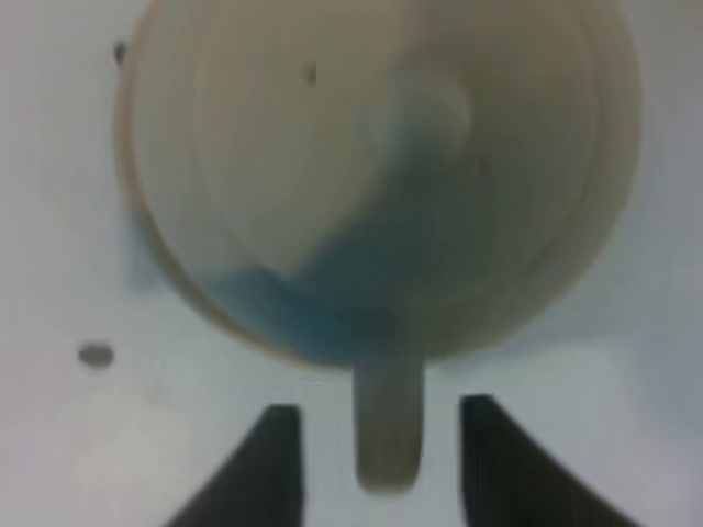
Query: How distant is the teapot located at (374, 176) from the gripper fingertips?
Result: ~6.8 cm
